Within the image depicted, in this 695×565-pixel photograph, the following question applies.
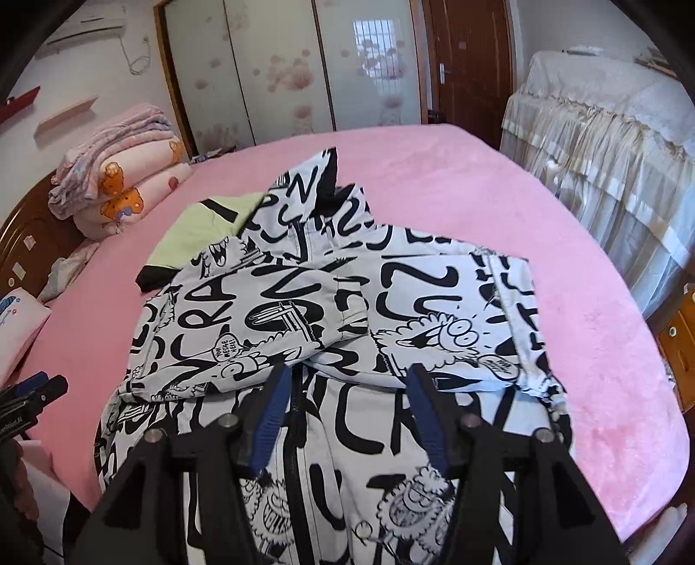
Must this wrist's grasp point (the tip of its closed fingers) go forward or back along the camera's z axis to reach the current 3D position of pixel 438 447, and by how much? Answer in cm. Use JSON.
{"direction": "back", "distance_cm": 5.9}

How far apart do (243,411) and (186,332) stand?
0.343 m

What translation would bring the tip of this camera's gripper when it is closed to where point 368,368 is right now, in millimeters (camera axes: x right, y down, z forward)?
(20, 36, 141)

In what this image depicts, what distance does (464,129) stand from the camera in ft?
6.987

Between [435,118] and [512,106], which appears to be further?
[435,118]

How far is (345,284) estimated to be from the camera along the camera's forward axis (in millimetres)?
356

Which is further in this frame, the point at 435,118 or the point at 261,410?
the point at 435,118

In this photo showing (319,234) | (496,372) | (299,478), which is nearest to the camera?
(299,478)

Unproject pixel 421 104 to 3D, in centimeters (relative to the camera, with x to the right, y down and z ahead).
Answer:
(55.7, -148.2, 157.0)

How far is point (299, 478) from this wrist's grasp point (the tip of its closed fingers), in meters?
0.131

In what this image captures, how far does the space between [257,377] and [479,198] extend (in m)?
0.559

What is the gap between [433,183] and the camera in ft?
1.952

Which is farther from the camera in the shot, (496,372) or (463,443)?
(496,372)

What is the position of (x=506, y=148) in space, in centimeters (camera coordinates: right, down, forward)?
(107.8, -102.1, 136.1)

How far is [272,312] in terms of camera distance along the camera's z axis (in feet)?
1.109

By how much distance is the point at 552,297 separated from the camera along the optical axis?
0.303 metres

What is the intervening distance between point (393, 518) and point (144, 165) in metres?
1.438

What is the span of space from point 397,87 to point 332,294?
1.985 meters

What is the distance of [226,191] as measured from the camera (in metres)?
0.810

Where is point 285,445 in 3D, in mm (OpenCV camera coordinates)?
(-57, 132, 209)

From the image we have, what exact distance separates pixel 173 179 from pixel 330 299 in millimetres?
1303

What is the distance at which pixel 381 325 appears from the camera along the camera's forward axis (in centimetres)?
32.9

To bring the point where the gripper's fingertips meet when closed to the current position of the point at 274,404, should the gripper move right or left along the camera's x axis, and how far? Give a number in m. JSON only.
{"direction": "left", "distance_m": 0.028}

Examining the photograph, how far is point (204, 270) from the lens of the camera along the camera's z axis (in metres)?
0.433

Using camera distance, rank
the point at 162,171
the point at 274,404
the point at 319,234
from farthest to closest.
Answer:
the point at 162,171 → the point at 319,234 → the point at 274,404

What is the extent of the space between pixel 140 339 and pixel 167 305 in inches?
3.21

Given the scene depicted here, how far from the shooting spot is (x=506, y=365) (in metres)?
0.243
